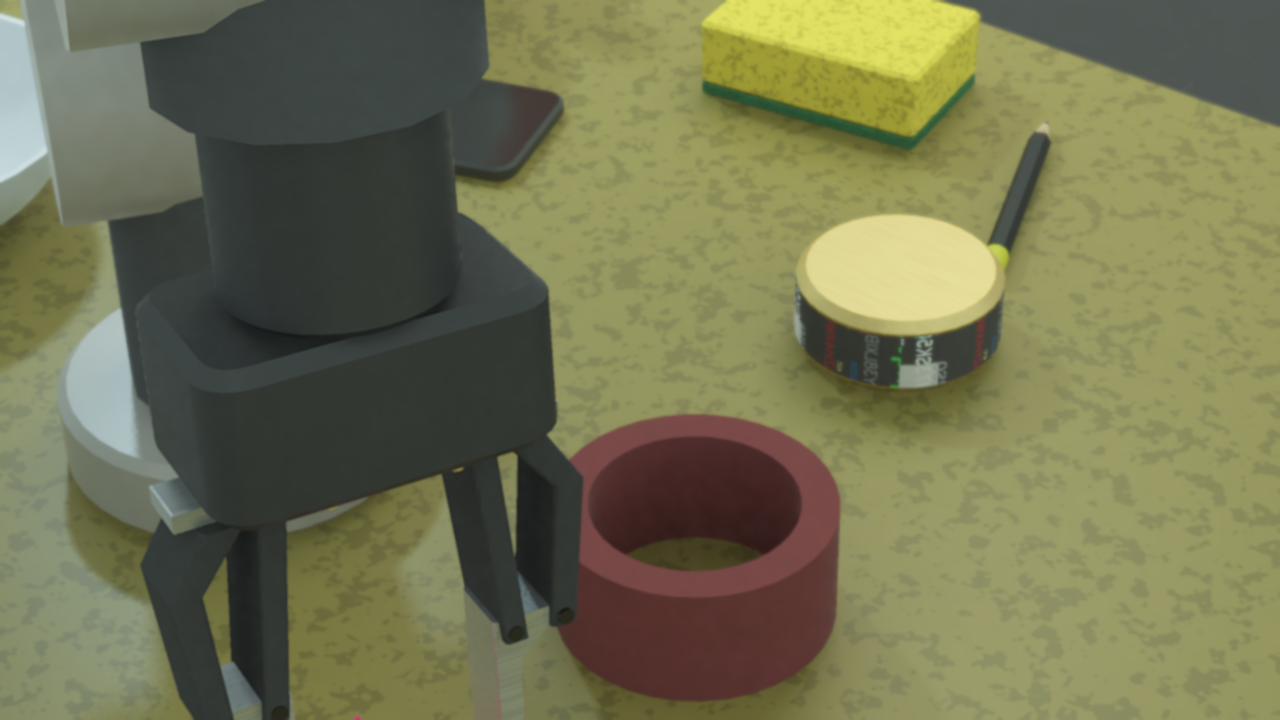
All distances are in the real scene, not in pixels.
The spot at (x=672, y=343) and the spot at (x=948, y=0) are 223 centimeters apart.
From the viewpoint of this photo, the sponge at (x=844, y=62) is 122 centimeters away.
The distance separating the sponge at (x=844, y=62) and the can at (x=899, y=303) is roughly 19 centimeters.
